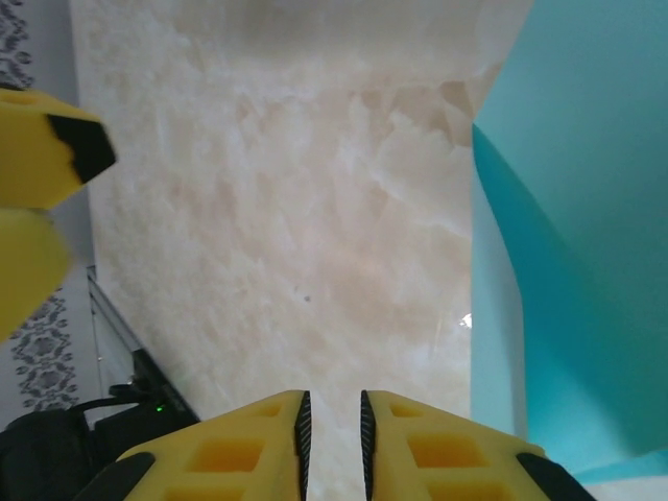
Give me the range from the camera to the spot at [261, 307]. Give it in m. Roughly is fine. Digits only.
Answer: 0.25
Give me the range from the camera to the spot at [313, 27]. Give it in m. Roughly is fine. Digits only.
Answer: 0.18
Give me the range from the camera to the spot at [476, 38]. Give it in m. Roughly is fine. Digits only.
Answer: 0.13
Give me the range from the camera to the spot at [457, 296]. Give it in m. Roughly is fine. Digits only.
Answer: 0.15
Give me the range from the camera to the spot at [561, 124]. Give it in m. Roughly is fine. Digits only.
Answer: 0.11
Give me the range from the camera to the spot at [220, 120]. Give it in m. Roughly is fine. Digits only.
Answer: 0.25
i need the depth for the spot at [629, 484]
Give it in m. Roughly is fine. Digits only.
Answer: 0.12
